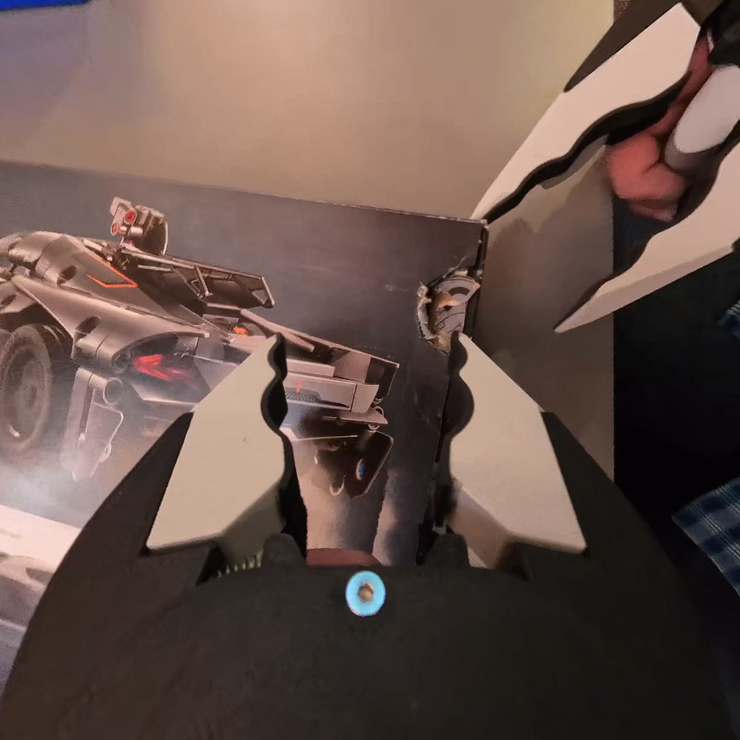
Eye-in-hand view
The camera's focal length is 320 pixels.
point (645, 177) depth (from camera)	0.171 m
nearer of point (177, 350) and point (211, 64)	point (177, 350)
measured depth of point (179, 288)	0.168 m
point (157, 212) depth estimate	0.170 m
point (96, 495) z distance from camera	0.170 m
